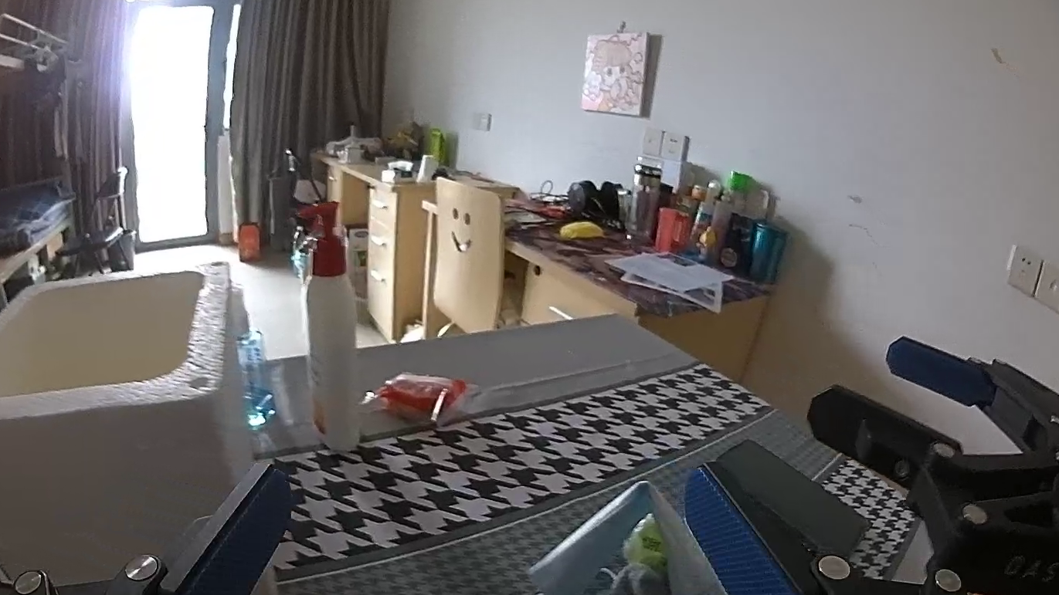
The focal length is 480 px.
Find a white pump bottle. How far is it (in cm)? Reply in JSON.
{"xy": [333, 337], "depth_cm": 33.4}
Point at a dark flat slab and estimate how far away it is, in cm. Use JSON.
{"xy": [791, 498], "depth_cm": 33.6}
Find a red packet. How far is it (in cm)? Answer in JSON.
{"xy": [421, 392], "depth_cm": 42.8}
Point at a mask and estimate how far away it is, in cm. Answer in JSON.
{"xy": [599, 547], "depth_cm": 24.9}
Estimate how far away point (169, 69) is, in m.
2.59
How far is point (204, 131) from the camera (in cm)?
295.2
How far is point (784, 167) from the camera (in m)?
1.01
